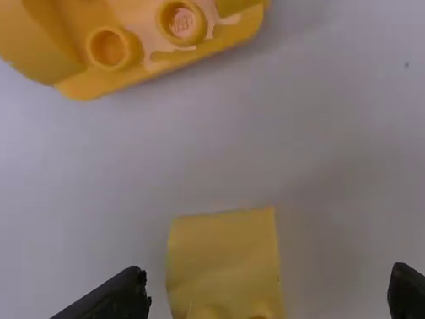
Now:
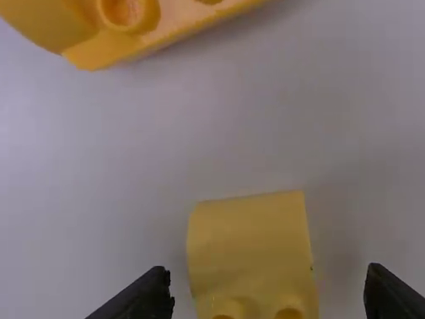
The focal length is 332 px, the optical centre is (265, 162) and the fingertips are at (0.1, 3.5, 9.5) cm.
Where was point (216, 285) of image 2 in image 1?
[191, 293]
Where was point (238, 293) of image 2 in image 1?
[211, 301]
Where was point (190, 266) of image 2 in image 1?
[168, 275]
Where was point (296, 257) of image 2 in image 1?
[264, 269]
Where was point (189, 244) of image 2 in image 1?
[167, 255]
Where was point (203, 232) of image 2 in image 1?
[181, 244]
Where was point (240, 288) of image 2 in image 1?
[213, 296]
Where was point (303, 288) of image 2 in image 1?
[270, 298]
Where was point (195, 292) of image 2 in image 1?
[171, 299]
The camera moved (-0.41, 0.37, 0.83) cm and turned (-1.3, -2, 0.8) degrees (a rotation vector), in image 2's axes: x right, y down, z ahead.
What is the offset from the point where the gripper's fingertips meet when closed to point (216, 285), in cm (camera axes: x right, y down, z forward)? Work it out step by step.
Match in image 1: (191, 293)
Lens distortion: small
With the camera's turn undone = (191, 293) rotated by (1.3, 2, -0.8) degrees = (205, 284)
Disparity in x = 205 − 216 = -11 px
Pixels from centre = 205 − 265 = -60 px
Depth = (focal length × move right − pixels from centre × move ahead) ÷ disparity = (332 × (-0.41) − (-60) × 0.83) ÷ (-11) = (-136.12 − (-49.8)) ÷ (-11) = -86.32 ÷ (-11) = 7.8 cm
Right of the camera = (x − centre x) × depth ÷ focal length = (216 − 265) × 7.8 ÷ 332 = -1.2 cm
Down from the camera = (y − centre y) × depth ÷ focal length = (285 − 162) × 7.8 ÷ 332 = 2.9 cm
Offset = (right, down, depth) − fingertips = (-1.2, 2.9, 7.8) − (0.1, 3.5, 9.5) = (-1.3, -0.6, -1.7) cm
Would the fingertips close on that exact spot? maybe
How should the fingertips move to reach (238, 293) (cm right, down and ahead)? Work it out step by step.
Match in image 1: (211, 301)
Lens distortion: small
With the camera's turn undone = (211, 301) rotated by (1.3, 2, -0.8) degrees = (225, 292)
Disparity in x = 225 − 238 = -13 px
Pixels from centre = 225 − 265 = -40 px
Depth = (focal length × move right − pixels from centre × move ahead) ÷ disparity = (332 × (-0.41) − (-40) × 0.83) ÷ (-13) = (-136.12 − (-33.2)) ÷ (-13) = -102.92 ÷ (-13) = 7.9 cm
Right of the camera = (x − centre x) × depth ÷ focal length = (238 − 265) × 7.9 ÷ 332 = -0.6 cm
Down from the camera = (y − centre y) × depth ÷ focal length = (293 − 162) × 7.9 ÷ 332 = 3.1 cm
Offset = (right, down, depth) − fingertips = (-0.6, 3.1, 7.9) − (0.1, 3.5, 9.5) = (-0.7, -0.4, -1.6) cm
Would the fingertips close on that exact spot? maybe
